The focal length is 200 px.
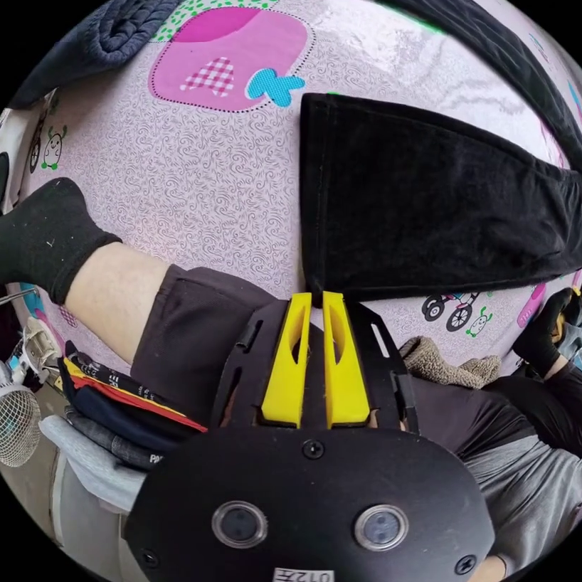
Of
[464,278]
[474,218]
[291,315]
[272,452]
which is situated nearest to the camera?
[272,452]

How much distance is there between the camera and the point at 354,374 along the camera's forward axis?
0.235ft

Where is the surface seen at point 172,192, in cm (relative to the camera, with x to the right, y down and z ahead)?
(-10.1, -8.3, 14.1)

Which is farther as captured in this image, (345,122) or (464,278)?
(464,278)

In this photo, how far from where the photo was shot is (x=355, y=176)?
13.8cm

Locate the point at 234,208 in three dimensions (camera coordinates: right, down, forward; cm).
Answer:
(-4.7, -6.7, 15.2)

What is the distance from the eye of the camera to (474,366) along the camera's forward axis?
26.6 centimetres

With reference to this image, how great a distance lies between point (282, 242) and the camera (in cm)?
16.8

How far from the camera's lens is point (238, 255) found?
6.78 inches

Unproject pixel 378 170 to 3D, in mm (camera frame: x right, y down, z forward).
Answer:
(69, -98, 135)

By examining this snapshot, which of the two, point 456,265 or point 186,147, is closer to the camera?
point 186,147

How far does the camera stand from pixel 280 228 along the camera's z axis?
0.162 m

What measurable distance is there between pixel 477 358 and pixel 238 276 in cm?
45.8

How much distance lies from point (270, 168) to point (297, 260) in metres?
0.080

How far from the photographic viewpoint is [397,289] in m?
0.190

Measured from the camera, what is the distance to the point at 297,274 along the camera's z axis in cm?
18.3

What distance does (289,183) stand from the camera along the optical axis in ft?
0.474

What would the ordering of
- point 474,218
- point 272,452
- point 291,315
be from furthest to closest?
1. point 474,218
2. point 291,315
3. point 272,452

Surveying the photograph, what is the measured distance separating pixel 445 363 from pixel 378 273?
19.3 centimetres

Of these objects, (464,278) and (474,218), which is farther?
(464,278)

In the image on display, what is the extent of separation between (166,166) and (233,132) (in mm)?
61

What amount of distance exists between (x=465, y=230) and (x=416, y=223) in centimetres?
7.2

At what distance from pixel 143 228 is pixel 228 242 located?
8.6cm
